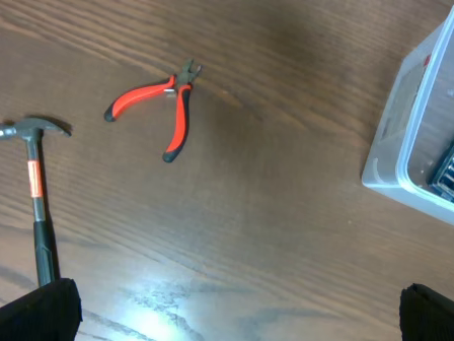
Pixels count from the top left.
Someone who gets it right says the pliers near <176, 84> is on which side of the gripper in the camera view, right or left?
left
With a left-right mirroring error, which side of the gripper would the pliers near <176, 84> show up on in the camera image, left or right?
right
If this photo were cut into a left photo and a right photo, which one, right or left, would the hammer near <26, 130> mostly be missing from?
right
